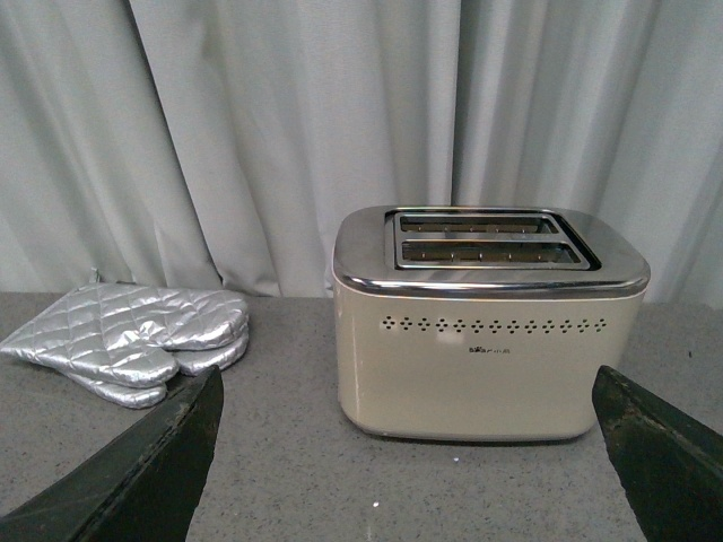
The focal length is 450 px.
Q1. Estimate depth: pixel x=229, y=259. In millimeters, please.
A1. 594

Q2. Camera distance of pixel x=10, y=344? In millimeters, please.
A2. 493

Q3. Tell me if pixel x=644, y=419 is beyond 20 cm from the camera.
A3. nope

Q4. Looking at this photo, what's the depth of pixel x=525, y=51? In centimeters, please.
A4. 48.6

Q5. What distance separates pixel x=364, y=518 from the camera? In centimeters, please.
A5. 35.9

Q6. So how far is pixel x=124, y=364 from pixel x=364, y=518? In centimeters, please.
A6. 29.0

